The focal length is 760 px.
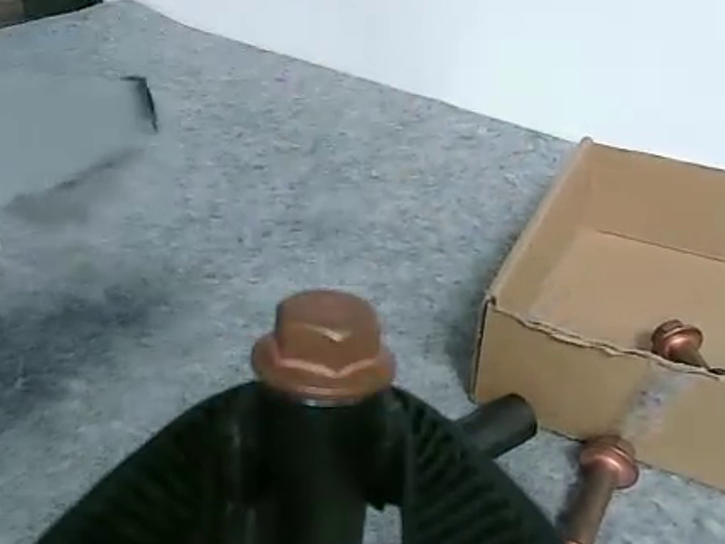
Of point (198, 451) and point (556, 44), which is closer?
point (198, 451)

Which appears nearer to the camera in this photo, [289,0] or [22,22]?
[289,0]

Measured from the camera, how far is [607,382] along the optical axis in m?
0.260

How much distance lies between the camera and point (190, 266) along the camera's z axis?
36.9cm

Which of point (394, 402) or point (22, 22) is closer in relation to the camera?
point (394, 402)

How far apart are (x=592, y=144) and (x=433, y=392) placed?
157 mm

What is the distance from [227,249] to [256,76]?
0.237 meters

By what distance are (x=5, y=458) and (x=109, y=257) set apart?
4.95 inches

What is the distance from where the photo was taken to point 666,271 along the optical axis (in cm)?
37.2

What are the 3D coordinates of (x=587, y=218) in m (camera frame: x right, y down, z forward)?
(0.117, -0.028, 0.397)

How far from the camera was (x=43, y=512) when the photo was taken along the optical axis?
0.829 ft

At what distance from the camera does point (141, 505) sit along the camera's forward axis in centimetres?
9.4

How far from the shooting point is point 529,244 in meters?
0.301

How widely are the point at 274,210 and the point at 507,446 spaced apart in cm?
19.9

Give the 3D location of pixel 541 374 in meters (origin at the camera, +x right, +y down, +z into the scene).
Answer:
(0.063, 0.036, 0.272)

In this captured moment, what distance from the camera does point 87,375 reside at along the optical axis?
30.6 cm

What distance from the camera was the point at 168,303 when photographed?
346 millimetres
